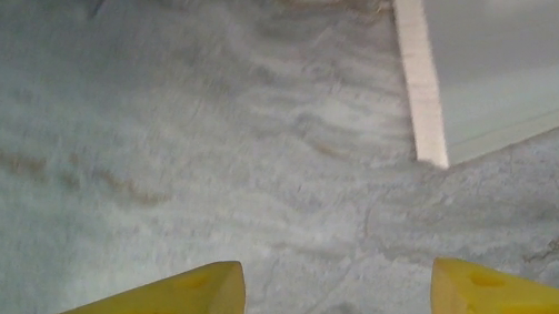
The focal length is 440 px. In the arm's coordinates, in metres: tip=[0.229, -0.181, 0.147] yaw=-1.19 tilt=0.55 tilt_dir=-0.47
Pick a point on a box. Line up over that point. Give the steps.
Box: at (525, 20)
Going straight down, the gripper lands at: (221, 167)
Error right in the image ≈ 0.196 m
Error up in the image ≈ 0.082 m
Image right, in the arm's axes = (cos(yaw), sin(yaw)) = (cos(-1.19), sin(-1.19)) = (0.372, -0.928)
Image up, in the arm's axes = (-sin(yaw), cos(yaw)) = (0.928, 0.372)
Move = error right × image right + error up × image up = 0.196 × (0.372, -0.928) + 0.082 × (0.928, 0.372) = (0.149, -0.151) m
New position = tip + move = (0.229, -0.181) + (0.149, -0.151) = (0.378, -0.332) m
Length of the move = √(0.149² + (-0.151)²) = 0.212 m
Lined up to begin with (within 0.02 m)? 0.212 ≥ 0.02, so no
